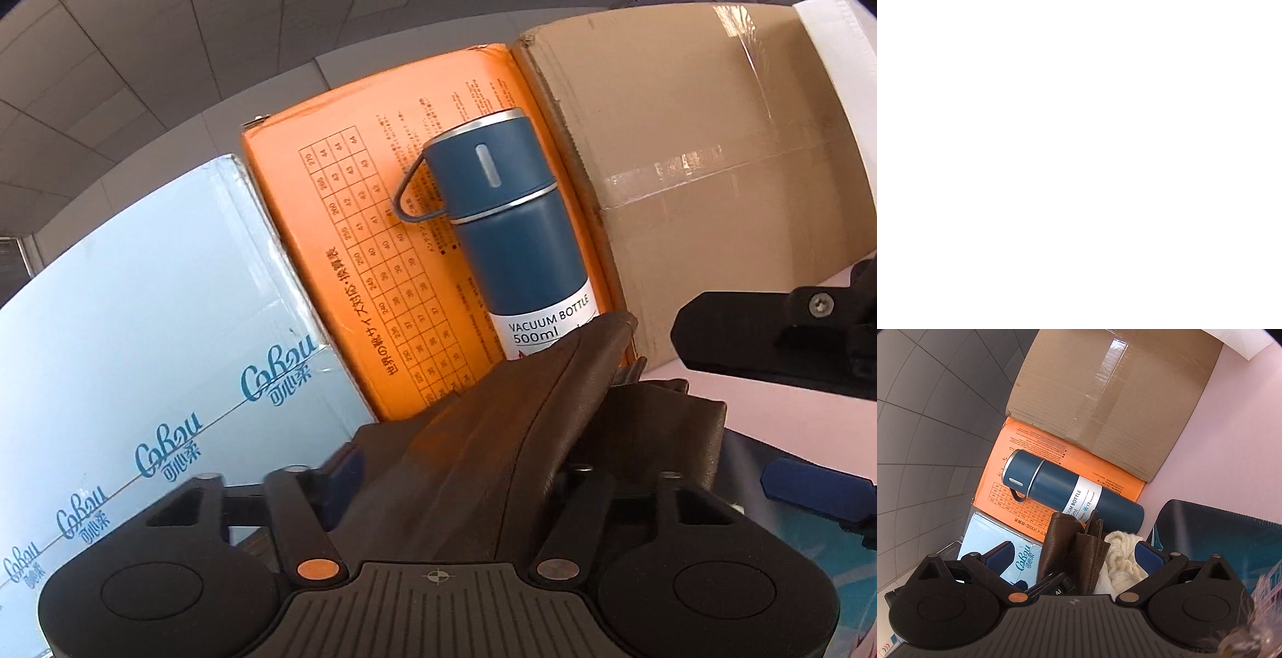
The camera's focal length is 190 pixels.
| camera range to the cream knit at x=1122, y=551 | 20.5 centimeters |
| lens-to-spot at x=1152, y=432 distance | 26.7 centimeters |
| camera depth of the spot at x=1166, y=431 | 26.3 centimeters |
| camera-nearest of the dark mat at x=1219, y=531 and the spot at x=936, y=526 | the dark mat at x=1219, y=531 |
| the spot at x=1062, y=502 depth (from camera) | 27.5 centimeters |
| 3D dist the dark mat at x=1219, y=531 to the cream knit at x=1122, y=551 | 11.1 centimeters |
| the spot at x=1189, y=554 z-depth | 14.7 centimeters |
